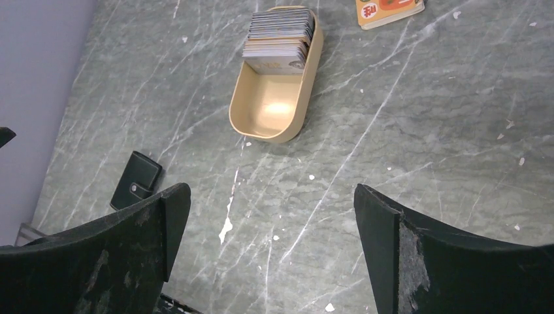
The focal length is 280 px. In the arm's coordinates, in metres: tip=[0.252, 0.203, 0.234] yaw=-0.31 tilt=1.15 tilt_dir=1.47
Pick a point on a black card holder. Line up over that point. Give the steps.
Black card holder: pixel (143, 169)
Spot straight below the gripper: (352, 209)
Gap right in the picture ≈ -0.350 m
Gap up in the picture ≈ 0.072 m
Picture right, in the arm's axes = (cos(yaw), sin(yaw)) = (cos(-0.31), sin(-0.31)) = (0.952, -0.305)
Picture up, in the arm's axes = (-sin(yaw), cos(yaw)) = (0.305, 0.952)
Move = gap right × picture right + gap up × picture up = -0.350 × (0.952, -0.305) + 0.072 × (0.305, 0.952) = (-0.311, 0.175) m
New position = tip + move = (0.252, 0.203) + (-0.311, 0.175) = (-0.059, 0.378) m
Distance to move = √((-0.311)² + 0.175²) = 0.357 m
Lined up before the move (within 0.02 m)? 0.357 ≥ 0.02, so no
